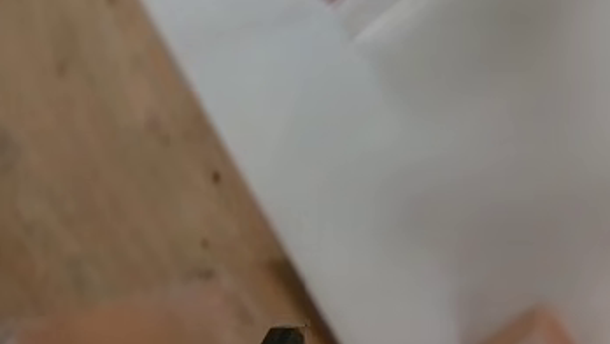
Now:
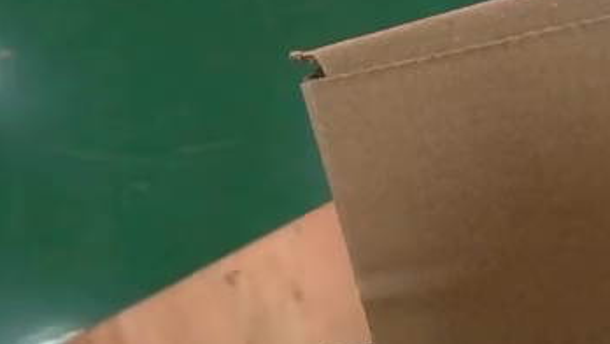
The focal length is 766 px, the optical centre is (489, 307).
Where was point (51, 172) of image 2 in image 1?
out of view
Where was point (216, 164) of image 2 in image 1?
out of view
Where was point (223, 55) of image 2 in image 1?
out of view
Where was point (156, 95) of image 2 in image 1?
out of view
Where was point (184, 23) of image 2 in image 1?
out of view
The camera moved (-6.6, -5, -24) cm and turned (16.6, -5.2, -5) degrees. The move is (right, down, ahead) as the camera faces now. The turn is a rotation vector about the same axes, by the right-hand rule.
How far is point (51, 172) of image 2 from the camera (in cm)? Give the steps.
In image 1: out of view, so can't triangulate
Depth by eye ≈ 70.8 cm
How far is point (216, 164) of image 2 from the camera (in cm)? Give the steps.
In image 1: out of view, so can't triangulate
Depth by eye ≈ 69.3 cm
